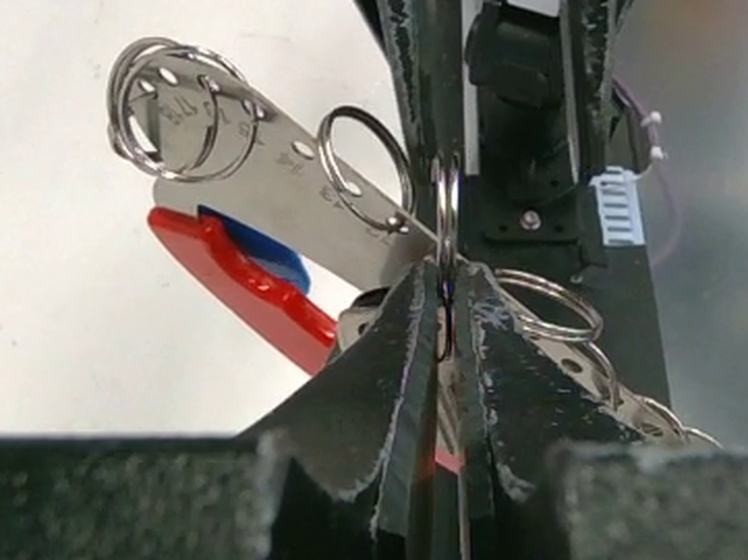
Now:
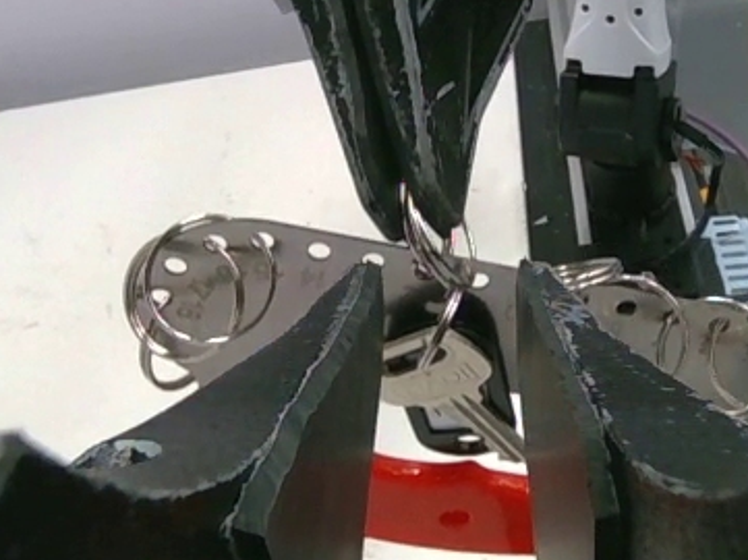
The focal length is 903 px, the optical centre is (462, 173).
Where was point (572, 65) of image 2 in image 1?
out of view
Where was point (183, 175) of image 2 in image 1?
[47, 37]
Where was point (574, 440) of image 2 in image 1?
on the gripper
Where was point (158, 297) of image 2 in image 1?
moved
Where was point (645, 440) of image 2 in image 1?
on the gripper
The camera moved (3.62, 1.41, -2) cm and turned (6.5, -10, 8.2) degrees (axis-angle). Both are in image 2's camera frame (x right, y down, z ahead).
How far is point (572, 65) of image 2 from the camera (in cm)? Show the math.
In image 1: out of view, so can't triangulate
Estimated depth ~ 59.8 cm
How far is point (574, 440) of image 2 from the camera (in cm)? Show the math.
In image 1: it moves with the camera, so can't triangulate
Estimated depth ~ 8.2 cm
